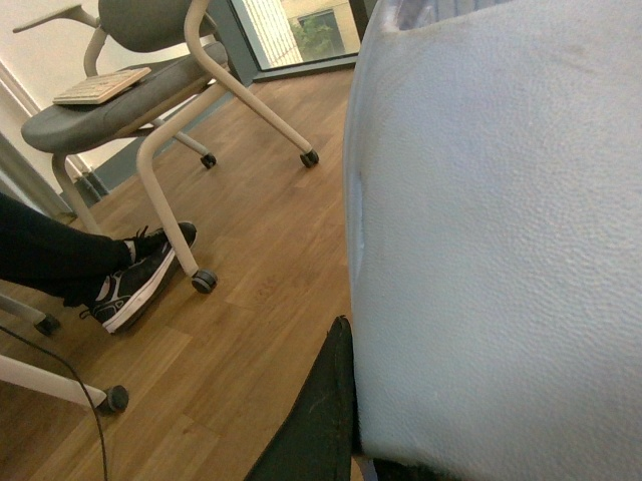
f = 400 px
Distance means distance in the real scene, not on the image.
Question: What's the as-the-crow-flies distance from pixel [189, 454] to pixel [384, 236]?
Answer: About 74.7 cm.

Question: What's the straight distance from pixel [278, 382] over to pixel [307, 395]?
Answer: About 69.7 cm.

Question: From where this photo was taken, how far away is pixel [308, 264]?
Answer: About 91.8 cm.

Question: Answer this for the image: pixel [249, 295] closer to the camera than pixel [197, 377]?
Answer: No.

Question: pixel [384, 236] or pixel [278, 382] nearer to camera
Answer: Pixel [384, 236].

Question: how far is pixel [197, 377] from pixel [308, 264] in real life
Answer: About 33.5 cm.

